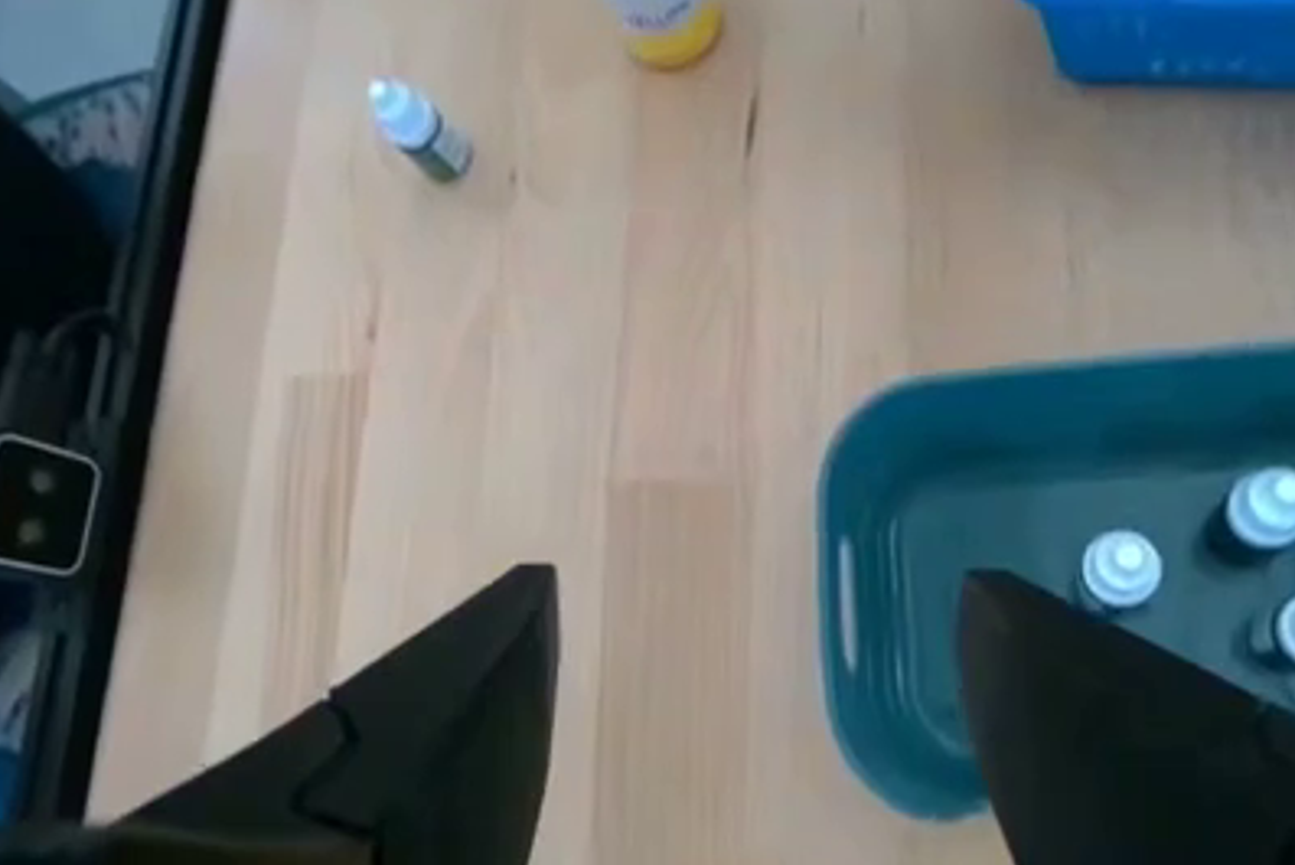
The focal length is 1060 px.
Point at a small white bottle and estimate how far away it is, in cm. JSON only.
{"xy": [419, 132], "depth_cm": 36.3}
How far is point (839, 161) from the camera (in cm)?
34.8
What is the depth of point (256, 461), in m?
0.384
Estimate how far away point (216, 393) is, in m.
0.398
